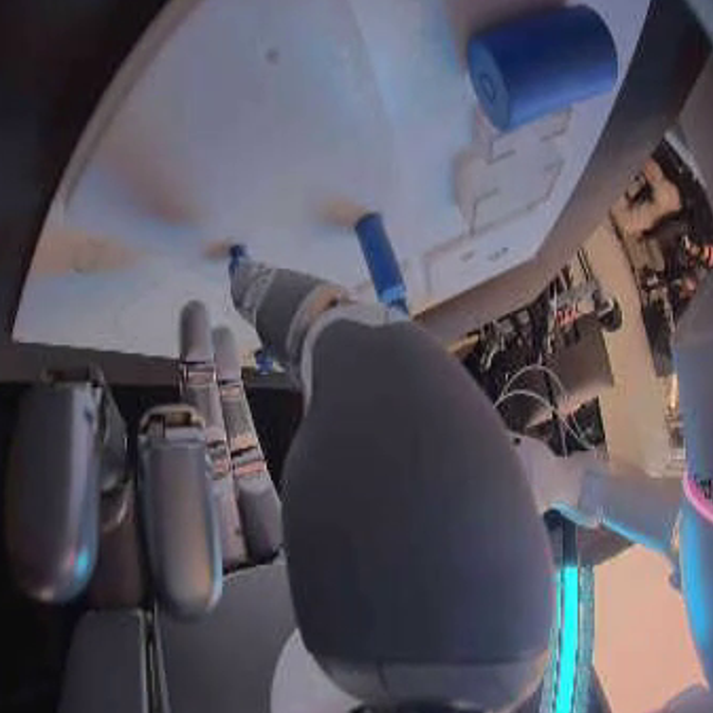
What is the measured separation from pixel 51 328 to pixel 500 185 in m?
0.289

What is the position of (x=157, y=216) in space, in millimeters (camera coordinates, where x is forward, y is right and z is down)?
(102, -86, -53)

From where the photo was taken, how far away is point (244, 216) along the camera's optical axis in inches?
5.15

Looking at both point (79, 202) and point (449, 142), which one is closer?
point (79, 202)

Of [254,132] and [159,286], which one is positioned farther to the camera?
[159,286]

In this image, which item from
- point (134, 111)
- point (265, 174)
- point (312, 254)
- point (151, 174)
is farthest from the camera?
point (312, 254)

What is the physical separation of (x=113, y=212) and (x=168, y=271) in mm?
51

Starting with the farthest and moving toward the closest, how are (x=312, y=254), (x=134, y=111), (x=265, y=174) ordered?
1. (x=312, y=254)
2. (x=265, y=174)
3. (x=134, y=111)

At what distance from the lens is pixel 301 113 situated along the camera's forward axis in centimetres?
9.8

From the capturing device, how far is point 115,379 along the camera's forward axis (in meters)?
0.216

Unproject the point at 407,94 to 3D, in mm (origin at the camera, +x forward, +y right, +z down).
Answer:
(107, 26, -91)

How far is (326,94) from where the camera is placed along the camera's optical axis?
9.5 cm

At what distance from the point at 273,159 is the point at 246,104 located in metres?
0.027

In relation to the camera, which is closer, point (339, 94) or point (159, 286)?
point (339, 94)

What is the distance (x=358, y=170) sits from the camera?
13.8 cm

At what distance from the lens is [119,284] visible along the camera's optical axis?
0.120 m

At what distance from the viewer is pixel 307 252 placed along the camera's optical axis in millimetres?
183

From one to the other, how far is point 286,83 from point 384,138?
0.180 feet

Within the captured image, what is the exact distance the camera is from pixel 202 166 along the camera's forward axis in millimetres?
95

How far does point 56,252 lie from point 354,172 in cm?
14.8

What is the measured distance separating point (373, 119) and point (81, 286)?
0.162m

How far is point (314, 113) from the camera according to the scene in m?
0.100

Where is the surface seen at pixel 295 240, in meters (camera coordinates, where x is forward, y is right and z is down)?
(0.166, -0.035, -0.057)
